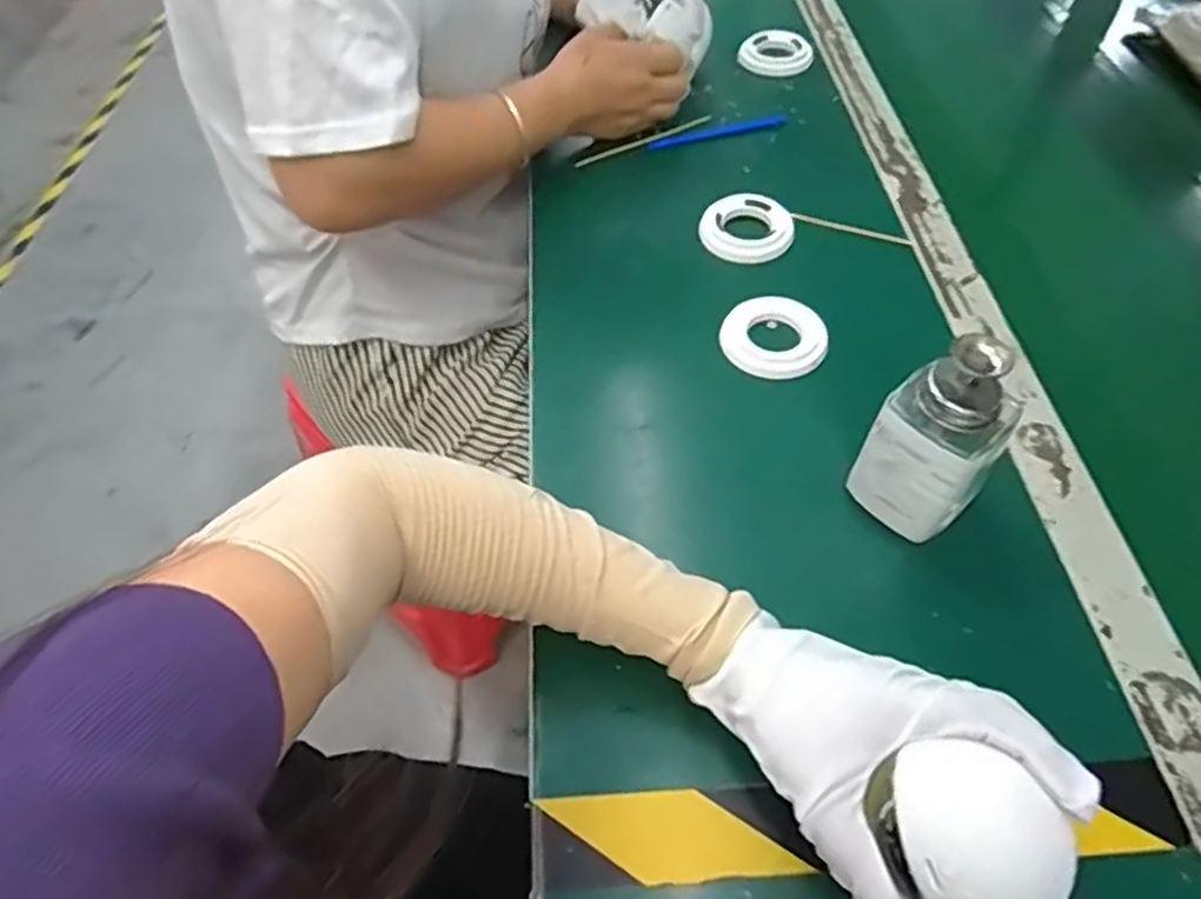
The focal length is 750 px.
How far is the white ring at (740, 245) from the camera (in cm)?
61.0
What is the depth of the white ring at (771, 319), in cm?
52.6
